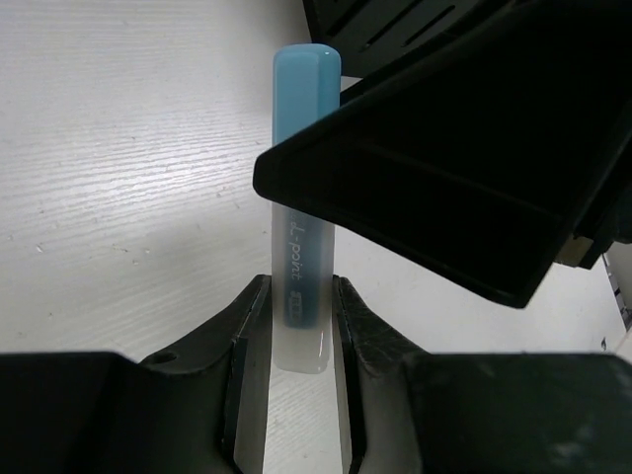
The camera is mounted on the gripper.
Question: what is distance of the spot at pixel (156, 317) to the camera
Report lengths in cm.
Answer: ~21.9 centimeters.

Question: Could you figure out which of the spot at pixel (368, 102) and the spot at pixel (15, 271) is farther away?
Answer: The spot at pixel (15, 271).

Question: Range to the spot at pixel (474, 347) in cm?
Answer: ~36.2 centimeters.

